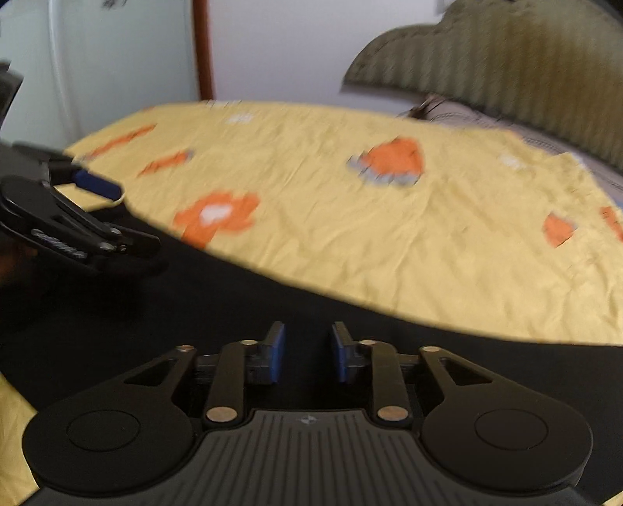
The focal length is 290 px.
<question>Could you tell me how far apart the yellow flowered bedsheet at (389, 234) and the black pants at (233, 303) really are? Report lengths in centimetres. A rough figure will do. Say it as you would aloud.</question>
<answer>Fifteen centimetres</answer>
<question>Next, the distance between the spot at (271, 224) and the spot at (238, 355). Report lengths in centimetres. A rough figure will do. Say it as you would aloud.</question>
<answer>Nineteen centimetres</answer>
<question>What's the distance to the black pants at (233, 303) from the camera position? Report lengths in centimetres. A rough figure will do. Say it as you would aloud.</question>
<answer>Seventeen centimetres</answer>
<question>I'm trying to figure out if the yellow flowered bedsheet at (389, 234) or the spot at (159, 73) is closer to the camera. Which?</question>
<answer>The yellow flowered bedsheet at (389, 234)</answer>
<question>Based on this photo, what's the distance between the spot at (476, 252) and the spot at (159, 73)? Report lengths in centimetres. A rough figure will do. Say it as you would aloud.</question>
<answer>One hundred forty-one centimetres</answer>
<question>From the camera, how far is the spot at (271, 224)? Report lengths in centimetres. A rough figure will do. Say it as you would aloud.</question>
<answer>Twenty-six centimetres</answer>
